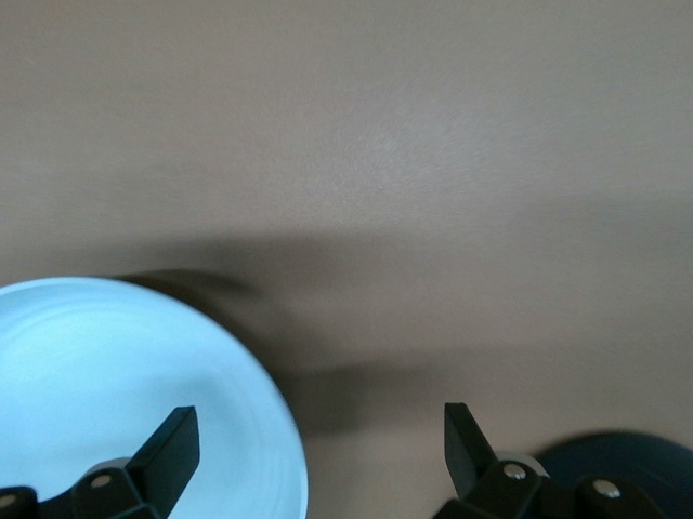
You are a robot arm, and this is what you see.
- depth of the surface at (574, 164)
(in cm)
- approx. 20.7 centimetres
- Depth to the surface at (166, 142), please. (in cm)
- approx. 20.4 centimetres
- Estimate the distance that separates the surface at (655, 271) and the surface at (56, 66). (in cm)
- approx. 31.4 centimetres
